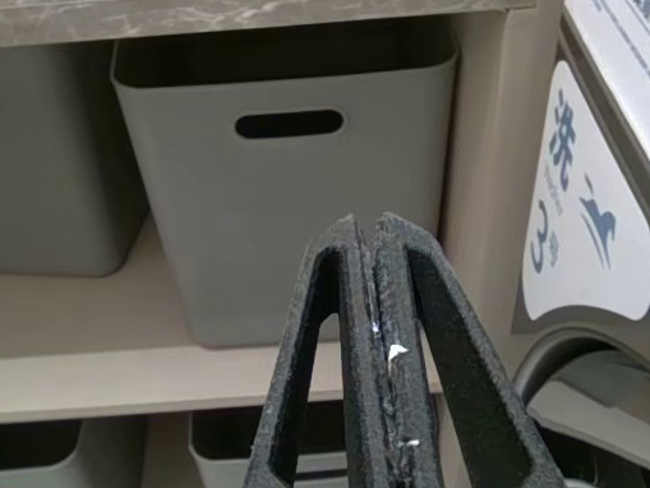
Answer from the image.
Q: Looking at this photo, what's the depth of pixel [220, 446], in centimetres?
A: 85 cm
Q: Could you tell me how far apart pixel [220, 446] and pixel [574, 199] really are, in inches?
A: 23 in
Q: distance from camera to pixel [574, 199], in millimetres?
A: 362 mm
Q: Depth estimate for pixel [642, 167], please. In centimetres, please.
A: 29 cm
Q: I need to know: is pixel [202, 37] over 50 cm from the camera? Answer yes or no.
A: Yes
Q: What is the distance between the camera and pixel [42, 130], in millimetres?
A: 723 mm
